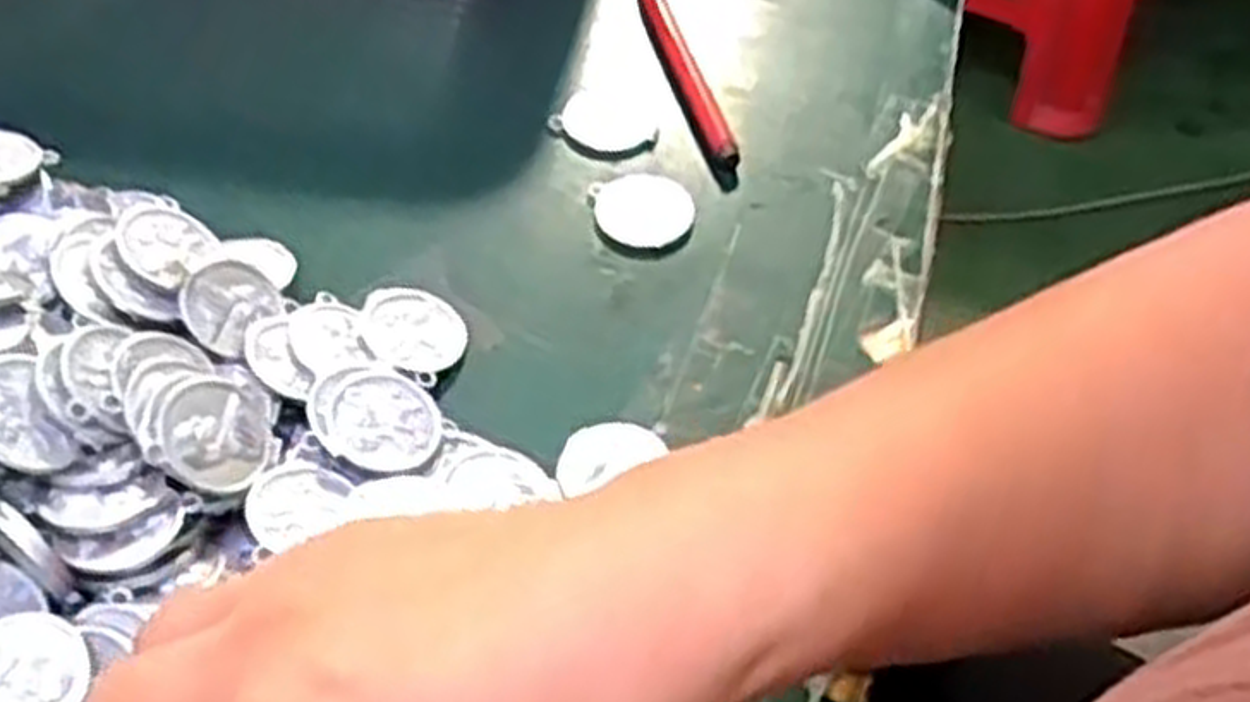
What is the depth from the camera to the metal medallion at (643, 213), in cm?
42.0
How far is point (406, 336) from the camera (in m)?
0.377
